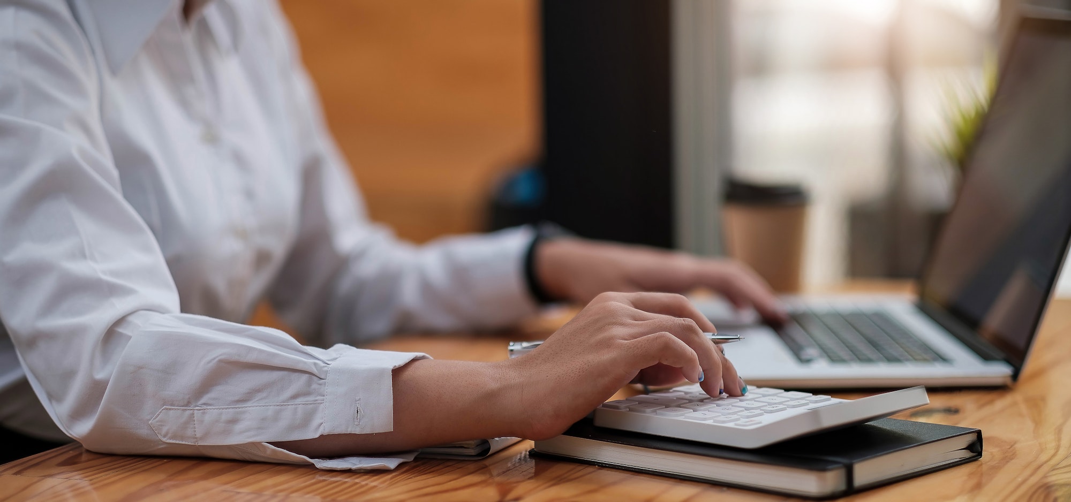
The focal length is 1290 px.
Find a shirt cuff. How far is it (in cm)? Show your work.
Position in the image: (362, 389)
Edge pixels: (337, 432), (383, 351)
Apparent size = sqrt((383 - 337)^2 + (432 - 351)^2) = 93 px
Real size ≈ 5.0 cm
Distance = focal length * real size / apparent size = 1290 * 5.0 / 93 = 69.4 cm
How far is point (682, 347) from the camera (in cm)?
65.8
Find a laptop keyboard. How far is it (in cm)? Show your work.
Position in the image: (852, 337)
Edge pixels: (777, 331), (944, 358)
Apparent size = sqrt((944 - 777)^2 + (358 - 331)^2) = 169 px
Real size ≈ 11.8 cm
Distance = focal length * real size / apparent size = 1290 * 11.8 / 169 = 90.1 cm
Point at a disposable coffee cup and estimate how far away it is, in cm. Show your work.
Position in the image: (767, 230)
Edge pixels: (748, 183), (789, 292)
Apparent size = sqrt((789 - 748)^2 + (292 - 183)^2) = 116 px
Real size ≈ 10.3 cm
Distance = focal length * real size / apparent size = 1290 * 10.3 / 116 = 114.5 cm
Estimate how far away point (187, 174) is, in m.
0.86
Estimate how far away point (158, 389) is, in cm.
69.0
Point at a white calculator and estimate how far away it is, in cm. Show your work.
Position in the image: (748, 413)
Edge pixels: (594, 419), (928, 400)
Apparent size = sqrt((928 - 594)^2 + (419 - 400)^2) = 335 px
Real size ≈ 16.8 cm
Distance = focal length * real size / apparent size = 1290 * 16.8 / 335 = 64.7 cm
